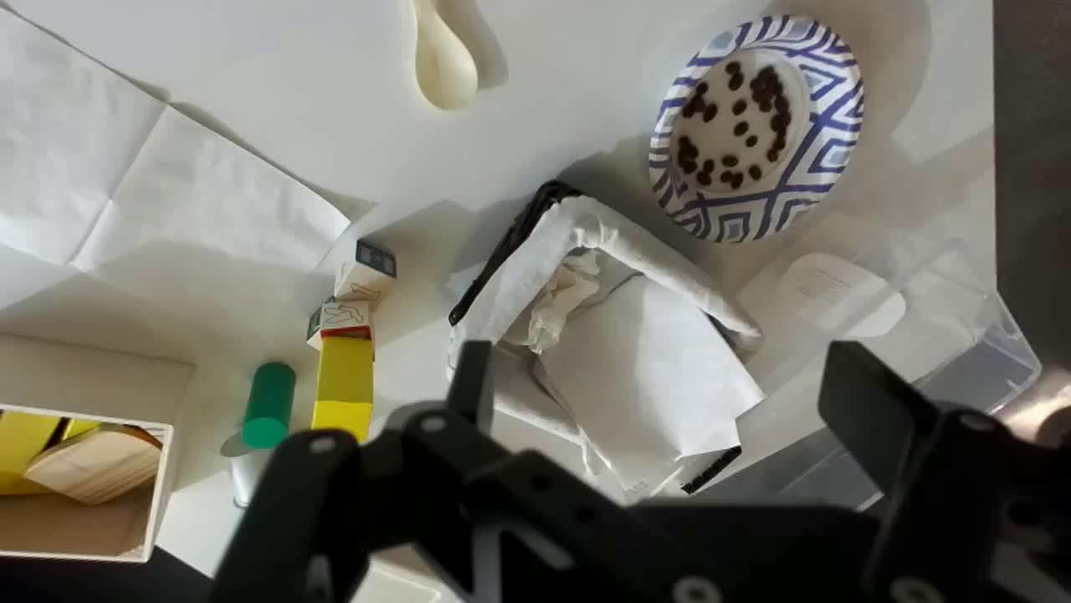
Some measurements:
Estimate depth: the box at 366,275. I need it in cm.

approx. 39.3 centimeters

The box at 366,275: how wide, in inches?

approx. 1.4 inches

